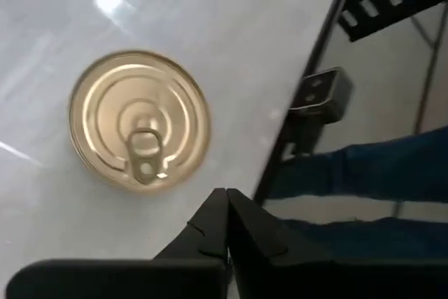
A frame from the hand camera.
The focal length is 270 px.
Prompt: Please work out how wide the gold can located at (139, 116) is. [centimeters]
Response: Roughly 8.5 centimeters.

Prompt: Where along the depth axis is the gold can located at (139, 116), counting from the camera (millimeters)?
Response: Roughly 164 millimeters.

